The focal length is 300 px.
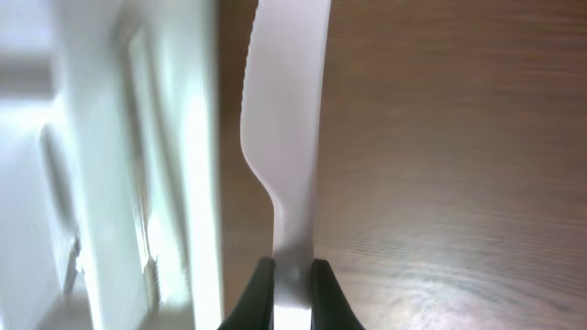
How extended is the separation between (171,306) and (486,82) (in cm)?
30.0

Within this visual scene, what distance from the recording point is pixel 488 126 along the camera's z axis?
0.201 meters

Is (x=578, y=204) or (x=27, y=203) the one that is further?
(x=27, y=203)

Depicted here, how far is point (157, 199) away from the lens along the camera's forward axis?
0.237 metres

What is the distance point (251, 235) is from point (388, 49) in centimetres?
16.9

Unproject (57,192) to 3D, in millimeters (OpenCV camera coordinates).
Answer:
(-196, 24, 247)

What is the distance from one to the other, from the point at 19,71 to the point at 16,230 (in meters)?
0.124

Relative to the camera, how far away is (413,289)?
23.0 centimetres

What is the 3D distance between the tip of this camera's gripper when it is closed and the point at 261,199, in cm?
13.7

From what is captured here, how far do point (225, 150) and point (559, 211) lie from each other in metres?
0.243

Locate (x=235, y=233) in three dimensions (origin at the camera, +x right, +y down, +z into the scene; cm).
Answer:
(-4.4, 5.5, 23.8)

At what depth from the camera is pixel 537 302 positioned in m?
0.222

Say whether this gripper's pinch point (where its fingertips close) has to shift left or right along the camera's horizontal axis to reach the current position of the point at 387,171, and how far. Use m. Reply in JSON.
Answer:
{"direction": "right", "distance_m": 0.070}

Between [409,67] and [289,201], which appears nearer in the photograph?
[289,201]

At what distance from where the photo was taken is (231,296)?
24.9 centimetres

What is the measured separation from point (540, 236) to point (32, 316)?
15.82 inches

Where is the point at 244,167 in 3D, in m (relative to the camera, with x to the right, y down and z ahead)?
(-0.035, 0.003, 0.226)

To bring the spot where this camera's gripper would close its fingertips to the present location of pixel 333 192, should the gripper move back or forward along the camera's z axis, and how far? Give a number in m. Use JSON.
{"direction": "forward", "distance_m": 0.128}

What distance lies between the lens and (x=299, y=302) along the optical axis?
0.300ft

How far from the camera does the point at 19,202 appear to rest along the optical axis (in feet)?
0.762

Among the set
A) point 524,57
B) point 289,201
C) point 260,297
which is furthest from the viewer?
point 524,57

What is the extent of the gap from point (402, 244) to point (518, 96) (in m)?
0.128

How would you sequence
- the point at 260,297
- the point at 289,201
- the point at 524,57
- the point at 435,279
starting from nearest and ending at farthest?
the point at 260,297
the point at 289,201
the point at 524,57
the point at 435,279

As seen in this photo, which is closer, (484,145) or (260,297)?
(260,297)

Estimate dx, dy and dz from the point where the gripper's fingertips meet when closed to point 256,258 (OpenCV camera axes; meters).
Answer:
(-0.028, 0.042, 0.145)

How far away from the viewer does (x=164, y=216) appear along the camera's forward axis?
24.0 cm

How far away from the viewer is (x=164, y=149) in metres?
0.228
